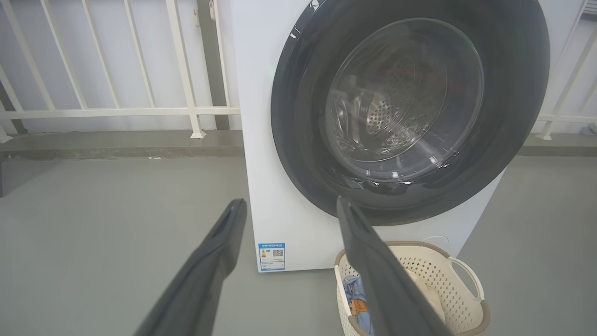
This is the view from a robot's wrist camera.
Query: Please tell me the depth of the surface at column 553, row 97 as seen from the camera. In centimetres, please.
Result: About 115.1 centimetres.
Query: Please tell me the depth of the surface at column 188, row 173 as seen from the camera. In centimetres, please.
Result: About 104.4 centimetres.
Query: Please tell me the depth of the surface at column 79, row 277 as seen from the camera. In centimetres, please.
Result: About 58.2 centimetres.
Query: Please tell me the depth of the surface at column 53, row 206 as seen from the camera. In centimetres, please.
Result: About 81.5 centimetres.
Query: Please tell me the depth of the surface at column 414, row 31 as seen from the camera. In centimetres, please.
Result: About 36.4 centimetres.
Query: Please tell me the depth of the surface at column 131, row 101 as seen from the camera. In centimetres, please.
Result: About 111.5 centimetres.
